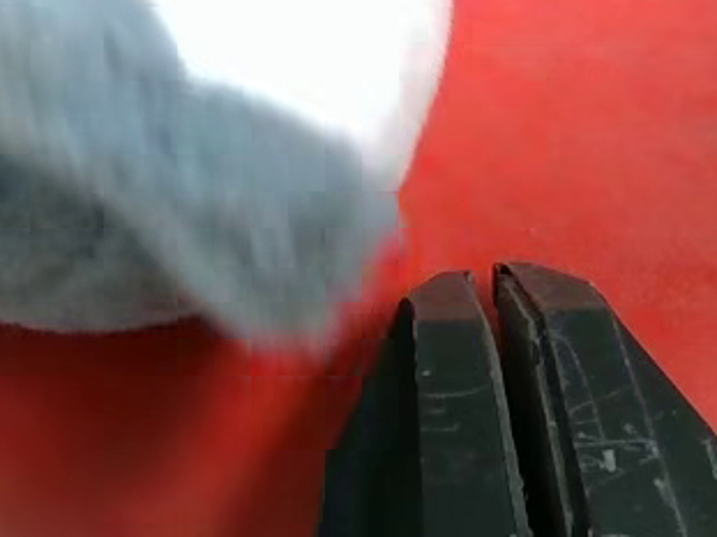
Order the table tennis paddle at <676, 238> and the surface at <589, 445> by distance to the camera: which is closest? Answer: The surface at <589, 445> is closer to the camera.
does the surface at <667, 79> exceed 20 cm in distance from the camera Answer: No
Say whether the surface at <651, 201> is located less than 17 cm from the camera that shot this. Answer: Yes
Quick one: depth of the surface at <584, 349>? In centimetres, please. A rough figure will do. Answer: It's roughly 7 cm from the lens.
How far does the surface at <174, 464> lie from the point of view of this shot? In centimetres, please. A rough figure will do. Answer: Estimated at 10 cm.
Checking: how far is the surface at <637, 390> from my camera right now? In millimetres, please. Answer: Approximately 70 mm.
